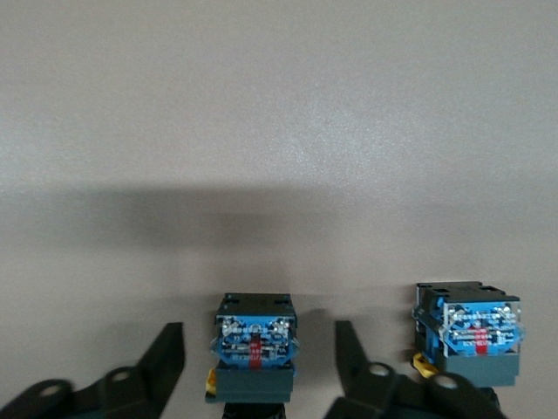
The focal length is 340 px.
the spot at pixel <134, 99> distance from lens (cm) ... 15.1
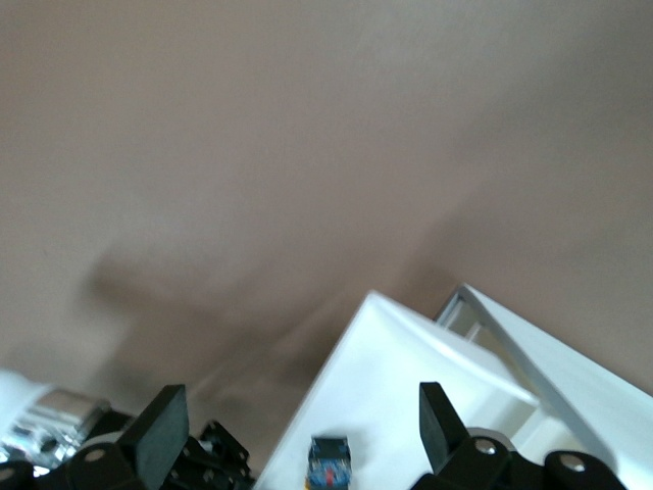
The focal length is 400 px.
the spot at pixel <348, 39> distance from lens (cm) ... 40.6
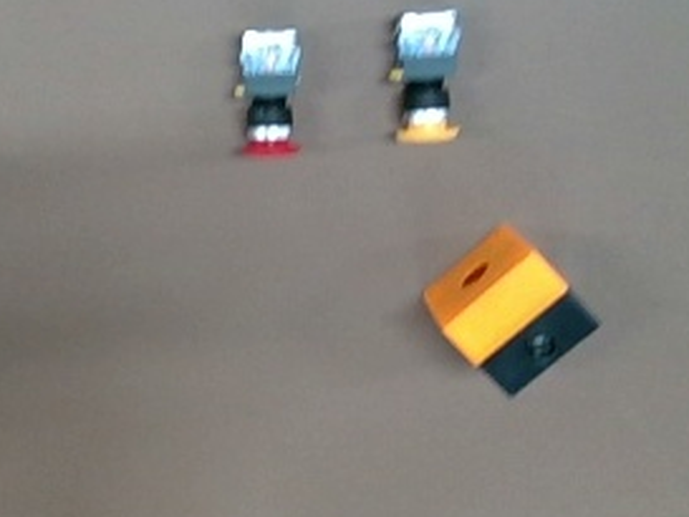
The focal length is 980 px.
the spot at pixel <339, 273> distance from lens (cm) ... 67.7
